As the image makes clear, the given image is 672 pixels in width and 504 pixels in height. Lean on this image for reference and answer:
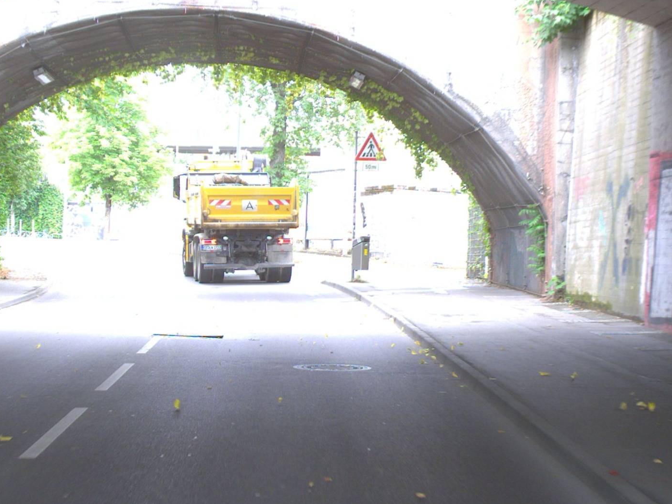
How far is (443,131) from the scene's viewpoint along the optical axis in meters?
37.8

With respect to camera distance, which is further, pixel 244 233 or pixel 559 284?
pixel 244 233

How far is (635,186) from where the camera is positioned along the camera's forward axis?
1059 inches

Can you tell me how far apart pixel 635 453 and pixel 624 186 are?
17.4 metres

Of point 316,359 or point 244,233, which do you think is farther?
point 244,233

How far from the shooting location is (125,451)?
36.9 ft

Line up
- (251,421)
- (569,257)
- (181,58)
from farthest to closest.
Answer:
(181,58) → (569,257) → (251,421)

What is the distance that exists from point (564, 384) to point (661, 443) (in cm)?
425

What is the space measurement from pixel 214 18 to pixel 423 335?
11.7m

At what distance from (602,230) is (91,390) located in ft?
51.6

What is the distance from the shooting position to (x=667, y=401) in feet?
46.2

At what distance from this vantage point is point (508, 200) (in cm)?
3788

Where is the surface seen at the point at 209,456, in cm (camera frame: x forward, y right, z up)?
(1107, -85, -136)

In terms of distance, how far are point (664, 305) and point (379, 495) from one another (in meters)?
14.7

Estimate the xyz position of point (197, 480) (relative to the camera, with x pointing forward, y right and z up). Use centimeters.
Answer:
(1007, -85, -139)

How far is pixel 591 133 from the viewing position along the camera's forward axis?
31379 mm

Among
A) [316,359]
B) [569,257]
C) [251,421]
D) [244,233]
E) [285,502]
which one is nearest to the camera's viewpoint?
[285,502]

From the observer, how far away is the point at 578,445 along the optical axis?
11085mm

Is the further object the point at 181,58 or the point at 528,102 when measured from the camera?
the point at 181,58

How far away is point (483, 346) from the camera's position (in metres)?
20.2

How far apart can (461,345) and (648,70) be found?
324 inches

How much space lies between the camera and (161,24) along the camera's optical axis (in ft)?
110

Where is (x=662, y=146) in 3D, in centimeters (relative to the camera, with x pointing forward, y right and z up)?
(2517, 496, 159)
